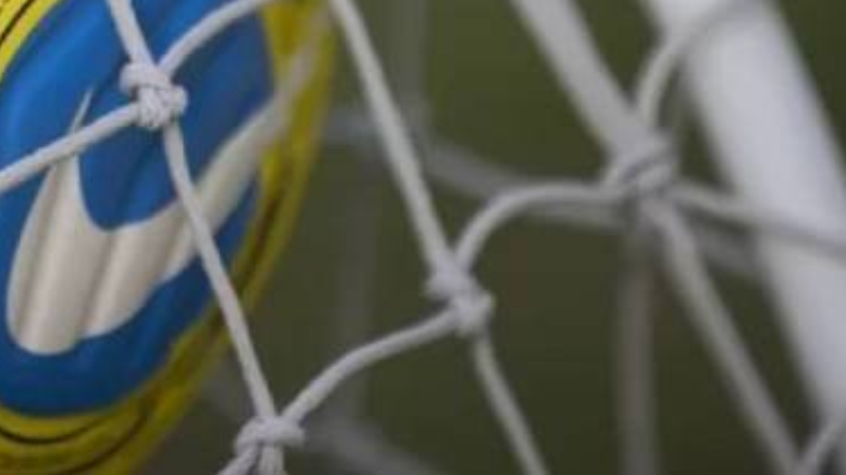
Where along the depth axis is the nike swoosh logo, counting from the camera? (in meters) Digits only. 0.586
